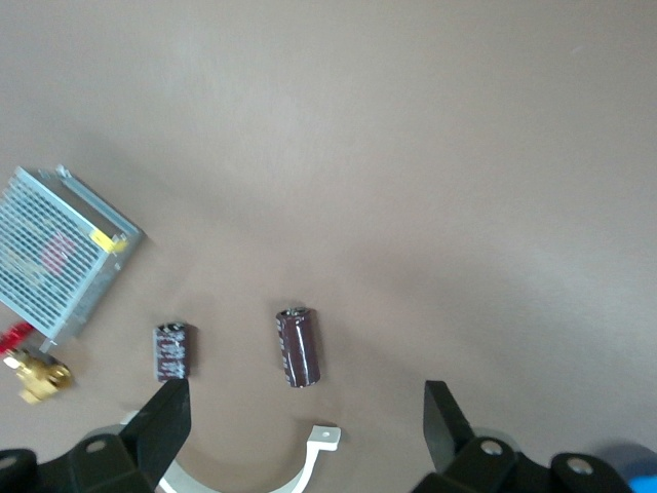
The span of the dark brown cylindrical capacitor at (295, 334) from edge to edge is 2.8 cm.
The span of the dark brown cylindrical capacitor at (295, 334) along its longest direction is 6.6 cm.
